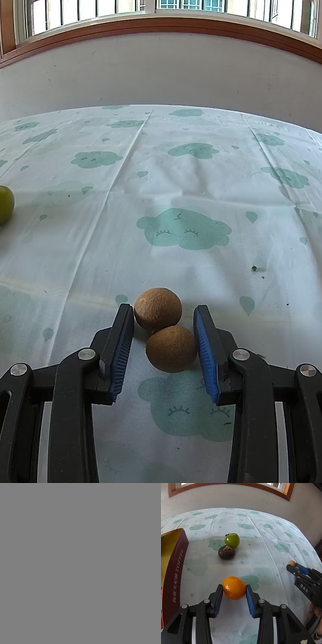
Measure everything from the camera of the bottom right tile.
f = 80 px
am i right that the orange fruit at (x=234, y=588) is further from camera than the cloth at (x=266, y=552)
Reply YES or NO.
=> NO
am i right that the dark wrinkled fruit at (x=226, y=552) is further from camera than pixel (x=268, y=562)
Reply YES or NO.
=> NO
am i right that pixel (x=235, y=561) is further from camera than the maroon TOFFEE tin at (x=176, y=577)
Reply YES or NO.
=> YES
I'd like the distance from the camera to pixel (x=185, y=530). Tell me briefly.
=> The camera is separated from pixel (x=185, y=530) by 208 mm.
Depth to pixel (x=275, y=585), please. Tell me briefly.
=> The range from the camera to pixel (x=275, y=585) is 151 mm.
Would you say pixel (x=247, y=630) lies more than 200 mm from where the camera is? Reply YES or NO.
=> NO
